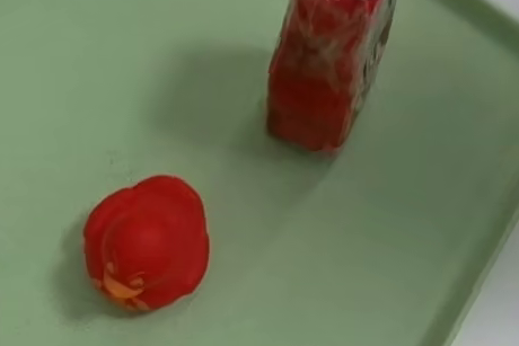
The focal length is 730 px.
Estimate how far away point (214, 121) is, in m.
0.304
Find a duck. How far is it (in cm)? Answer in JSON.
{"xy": [144, 244], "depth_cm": 24.1}
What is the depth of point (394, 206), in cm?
30.6
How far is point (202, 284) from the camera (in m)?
0.281
